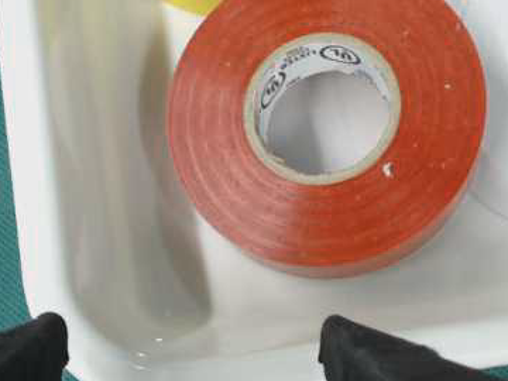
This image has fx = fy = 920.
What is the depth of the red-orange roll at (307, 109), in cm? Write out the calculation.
True size ~ 7.4 cm
Edge pixels: (177, 66), (473, 164)
Apparent size = sqrt((473 - 177)**2 + (164 - 66)**2) = 312 px
Depth = focal length * true size / apparent size = 920 * 7.4 / 312 = 21.8 cm
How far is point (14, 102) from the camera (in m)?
0.196
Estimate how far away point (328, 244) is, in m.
0.208
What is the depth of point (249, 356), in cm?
18.9
